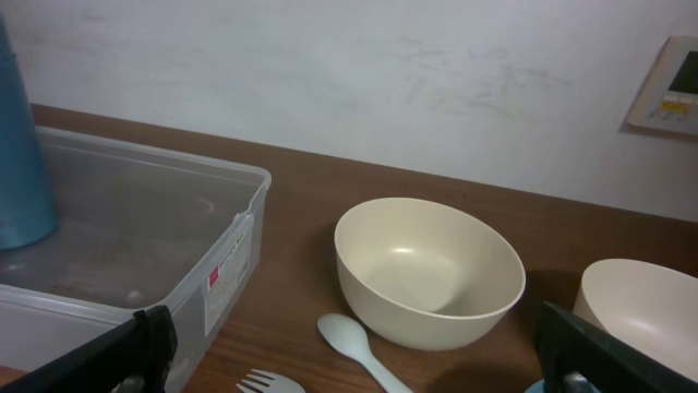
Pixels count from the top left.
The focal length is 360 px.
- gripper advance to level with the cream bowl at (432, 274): 23.8 cm.
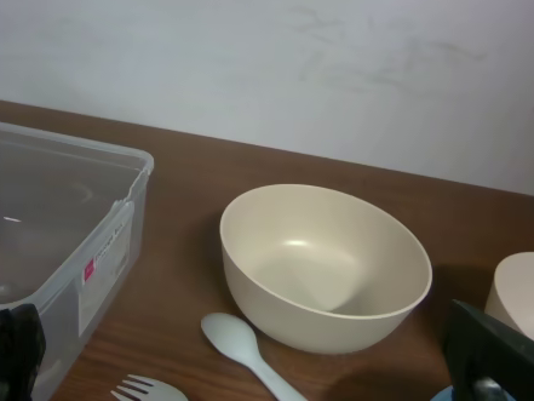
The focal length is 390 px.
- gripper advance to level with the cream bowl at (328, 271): 23.5 cm.
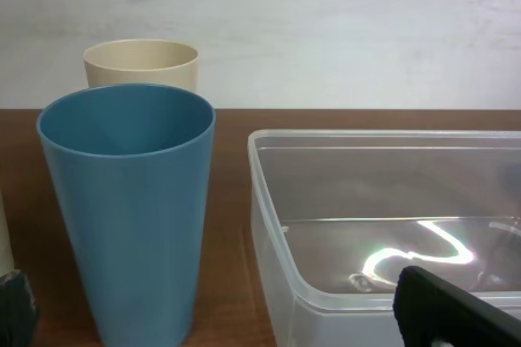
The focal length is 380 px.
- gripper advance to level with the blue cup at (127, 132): 15.8 cm.
